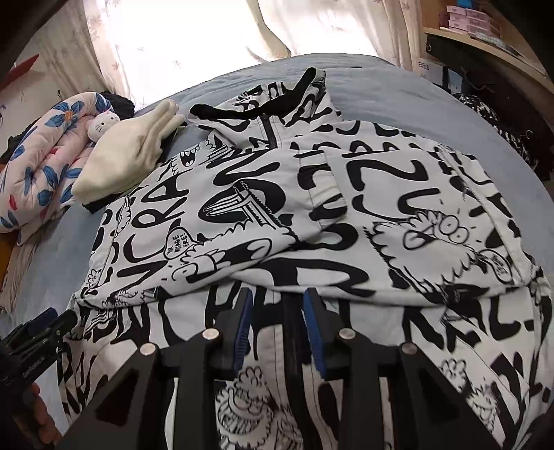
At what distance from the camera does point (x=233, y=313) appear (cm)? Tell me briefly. The z-distance from the camera to point (x=233, y=313) is 9.4 cm.
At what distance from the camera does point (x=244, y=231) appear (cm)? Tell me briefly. The z-distance from the camera to point (x=244, y=231) is 21.2 cm.
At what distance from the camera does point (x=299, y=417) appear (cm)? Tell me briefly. The z-distance from the camera to point (x=299, y=417) is 10.5 cm.
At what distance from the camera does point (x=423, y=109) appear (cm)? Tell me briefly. The z-distance from the camera to point (x=423, y=109) is 32.3 cm.
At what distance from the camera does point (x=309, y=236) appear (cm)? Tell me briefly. The z-distance from the camera to point (x=309, y=236) is 18.7 cm.
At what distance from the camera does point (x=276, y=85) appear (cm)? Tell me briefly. The z-distance from the camera to point (x=276, y=85) is 42.3 cm.
